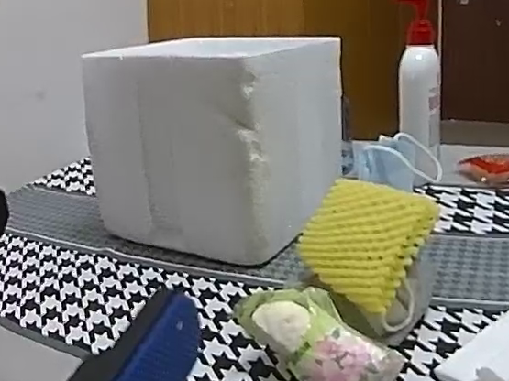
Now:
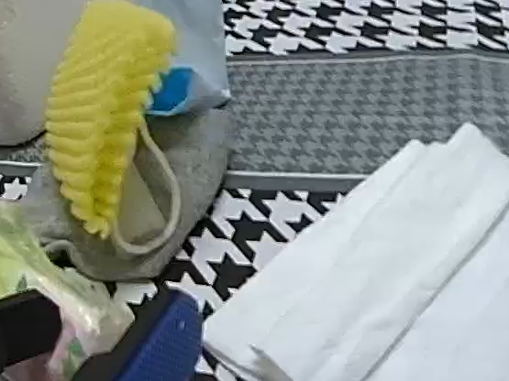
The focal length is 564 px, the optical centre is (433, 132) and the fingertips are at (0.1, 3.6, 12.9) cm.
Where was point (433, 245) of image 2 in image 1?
out of view
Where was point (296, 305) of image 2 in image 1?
[500, 351]
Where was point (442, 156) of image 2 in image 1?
out of view
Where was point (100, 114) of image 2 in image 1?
[394, 247]
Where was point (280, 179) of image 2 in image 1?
[463, 302]
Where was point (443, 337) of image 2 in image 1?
out of view
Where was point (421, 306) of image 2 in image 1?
out of view
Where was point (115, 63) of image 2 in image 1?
[403, 221]
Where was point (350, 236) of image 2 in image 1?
out of view
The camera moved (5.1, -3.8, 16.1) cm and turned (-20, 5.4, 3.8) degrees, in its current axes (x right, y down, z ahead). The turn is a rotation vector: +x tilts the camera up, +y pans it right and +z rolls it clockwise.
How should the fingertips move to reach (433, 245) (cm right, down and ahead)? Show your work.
Match in image 1: out of view, so can't triangulate
Depth ~ 17.8 cm
Right of the camera = (x - centre x) * depth / focal length = (433 - 433) * 17.8 / 564 = 0.0 cm
Down from the camera = (y - centre y) * depth / focal length = (245 - 132) * 17.8 / 564 = 3.6 cm
Offset = (right, down, depth) - fingertips = (0.0, 3.6, 17.8) - (0.1, 3.6, 12.9) = (-0.1, 0.0, 4.9) cm
Between the fingers? no
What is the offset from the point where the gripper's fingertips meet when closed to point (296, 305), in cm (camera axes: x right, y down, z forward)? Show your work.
Match in image 1: (500, 351)
Lens distortion: too large to triangulate
Depth ~ 15.2 cm
Right of the camera ~ -3.9 cm
Down from the camera ~ 4.9 cm
Offset = (right, down, depth) - fingertips = (-3.9, 4.9, 15.2) - (0.1, 3.6, 12.9) = (-4.0, 1.3, 2.3) cm
Between the fingers? no
